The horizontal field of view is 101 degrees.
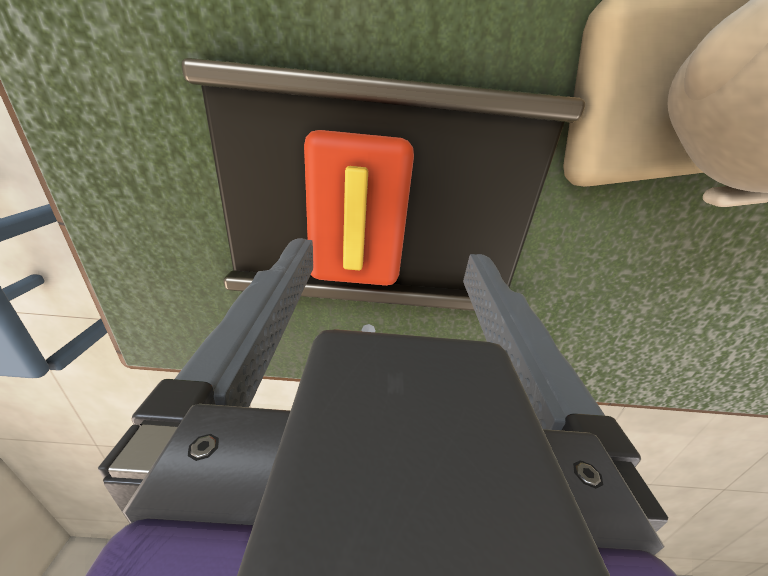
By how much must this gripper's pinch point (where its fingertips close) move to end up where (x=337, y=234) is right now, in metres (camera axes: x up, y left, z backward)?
(0.018, 0.031, -0.022)

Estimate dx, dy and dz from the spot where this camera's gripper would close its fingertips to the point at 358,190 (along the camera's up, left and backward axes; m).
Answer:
(0.038, 0.017, -0.003)

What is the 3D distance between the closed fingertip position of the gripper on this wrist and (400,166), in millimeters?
51

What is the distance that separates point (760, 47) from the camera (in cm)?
11.2

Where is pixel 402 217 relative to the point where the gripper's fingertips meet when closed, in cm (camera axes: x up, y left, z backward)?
(2.7, -0.8, -1.8)

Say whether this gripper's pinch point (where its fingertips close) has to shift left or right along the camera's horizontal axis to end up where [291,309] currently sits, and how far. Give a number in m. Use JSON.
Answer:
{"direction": "left", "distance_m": 0.042}

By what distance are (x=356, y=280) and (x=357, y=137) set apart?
0.276ft

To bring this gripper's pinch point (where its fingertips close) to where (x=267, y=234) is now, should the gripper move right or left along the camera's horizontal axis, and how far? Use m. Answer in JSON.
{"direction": "left", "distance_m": 0.088}

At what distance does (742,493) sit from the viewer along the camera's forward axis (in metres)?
1.666

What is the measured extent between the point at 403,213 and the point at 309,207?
0.055 metres

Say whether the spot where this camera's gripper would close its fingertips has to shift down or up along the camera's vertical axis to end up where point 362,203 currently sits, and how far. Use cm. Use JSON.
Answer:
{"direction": "up", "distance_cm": 3.2}

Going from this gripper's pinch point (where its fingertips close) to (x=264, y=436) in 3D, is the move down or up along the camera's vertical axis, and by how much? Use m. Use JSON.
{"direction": "down", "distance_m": 0.041}

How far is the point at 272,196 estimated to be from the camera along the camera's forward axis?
0.217 metres

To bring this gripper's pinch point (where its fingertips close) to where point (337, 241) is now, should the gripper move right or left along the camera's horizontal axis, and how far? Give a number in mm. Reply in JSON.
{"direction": "left", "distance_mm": 31}

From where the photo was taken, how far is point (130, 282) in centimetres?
25.7

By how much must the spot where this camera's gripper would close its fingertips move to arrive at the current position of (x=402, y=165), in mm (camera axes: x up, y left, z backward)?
(51, -7, -2)

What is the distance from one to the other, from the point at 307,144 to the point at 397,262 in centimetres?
8.4

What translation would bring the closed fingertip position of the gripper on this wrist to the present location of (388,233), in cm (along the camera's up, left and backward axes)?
(1.8, 0.1, -2.1)

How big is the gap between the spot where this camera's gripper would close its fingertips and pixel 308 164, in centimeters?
6.9

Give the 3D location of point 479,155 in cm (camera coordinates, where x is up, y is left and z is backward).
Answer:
(8.4, -6.0, -20.1)
